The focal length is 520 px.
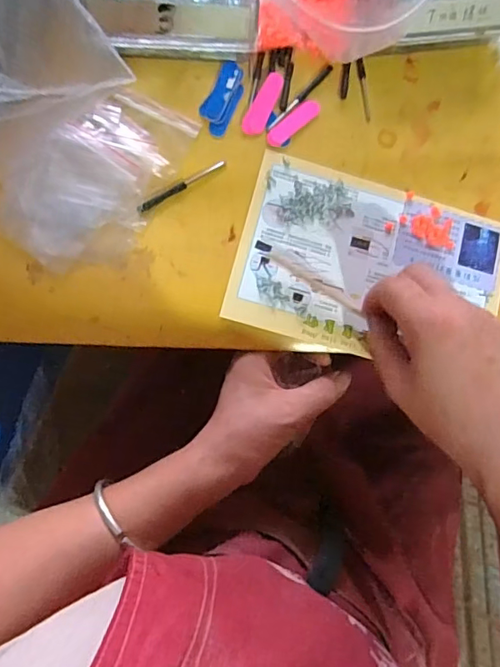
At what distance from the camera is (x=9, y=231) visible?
1.222 feet

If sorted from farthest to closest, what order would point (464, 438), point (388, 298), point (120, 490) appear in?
1. point (120, 490)
2. point (388, 298)
3. point (464, 438)

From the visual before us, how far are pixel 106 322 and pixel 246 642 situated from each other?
8.89 inches

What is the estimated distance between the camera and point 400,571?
0.50 meters

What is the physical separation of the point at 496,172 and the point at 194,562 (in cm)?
37.5

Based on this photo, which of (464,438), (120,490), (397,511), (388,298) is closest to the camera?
(464,438)

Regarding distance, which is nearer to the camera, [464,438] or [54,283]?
[464,438]

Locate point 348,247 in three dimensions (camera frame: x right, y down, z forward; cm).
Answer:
(7.6, -6.6, 40.0)

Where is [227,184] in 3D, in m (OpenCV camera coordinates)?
(-0.017, -0.113, 0.398)

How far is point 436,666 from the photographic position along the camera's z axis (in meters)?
0.49

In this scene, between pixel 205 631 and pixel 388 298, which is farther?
pixel 388 298

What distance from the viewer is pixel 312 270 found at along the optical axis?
394mm

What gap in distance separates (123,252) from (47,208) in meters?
0.06

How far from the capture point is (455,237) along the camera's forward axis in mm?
409

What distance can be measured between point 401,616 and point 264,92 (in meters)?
0.48

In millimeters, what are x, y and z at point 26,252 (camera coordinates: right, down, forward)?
(-158, -58, 372)

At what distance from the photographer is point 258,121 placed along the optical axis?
405 millimetres

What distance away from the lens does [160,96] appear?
15.88 inches

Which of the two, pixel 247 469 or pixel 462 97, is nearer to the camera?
pixel 247 469

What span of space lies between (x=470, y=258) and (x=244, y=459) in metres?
0.24

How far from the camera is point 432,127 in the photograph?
423 millimetres

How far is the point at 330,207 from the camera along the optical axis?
0.40 meters

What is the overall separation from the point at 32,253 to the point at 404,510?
43.1 cm
